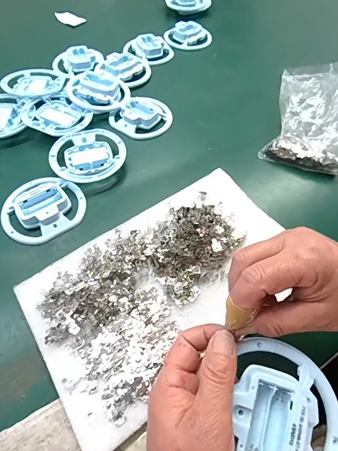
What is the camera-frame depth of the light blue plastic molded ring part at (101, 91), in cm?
48.0
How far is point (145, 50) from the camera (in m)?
0.58
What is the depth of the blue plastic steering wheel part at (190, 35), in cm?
62.8
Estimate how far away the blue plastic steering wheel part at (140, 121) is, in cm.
47.0
